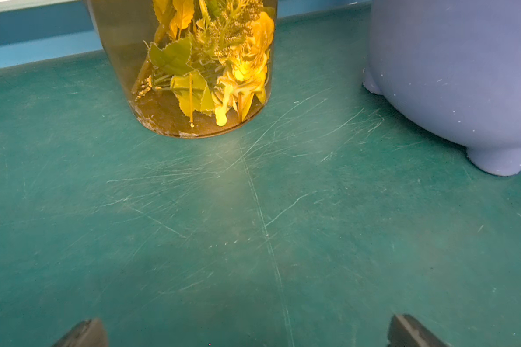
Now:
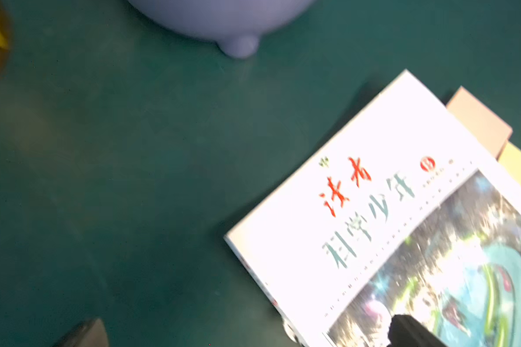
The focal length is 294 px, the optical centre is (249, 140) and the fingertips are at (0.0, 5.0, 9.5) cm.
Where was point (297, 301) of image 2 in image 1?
out of view
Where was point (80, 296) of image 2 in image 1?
out of view
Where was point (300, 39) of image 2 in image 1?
out of view
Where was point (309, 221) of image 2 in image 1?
out of view
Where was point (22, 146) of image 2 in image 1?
[250, 177]
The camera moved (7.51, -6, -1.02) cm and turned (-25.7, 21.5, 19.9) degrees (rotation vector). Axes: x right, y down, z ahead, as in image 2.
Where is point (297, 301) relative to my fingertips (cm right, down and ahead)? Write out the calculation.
Same point in image 1: out of view, so can't triangulate
Depth by eye ≈ 18.3 cm
Right of the camera ≈ 3.0 cm
Down from the camera ≈ 9.4 cm
From the fingertips = (right, down, depth) − fingertips = (3.0, 9.4, 18.3) − (0.0, 5.0, 9.5) = (3.0, 4.4, 8.8) cm
Between the fingers? no
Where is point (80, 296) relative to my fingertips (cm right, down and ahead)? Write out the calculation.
Same point in image 1: out of view, so can't triangulate
Depth by eye ≈ 18.2 cm
Right of the camera ≈ -10.5 cm
Down from the camera ≈ 9.0 cm
From the fingertips = (right, down, depth) − fingertips = (-10.5, 9.0, 18.2) − (0.0, 5.0, 9.5) = (-10.5, 4.0, 8.7) cm
Between the fingers? no
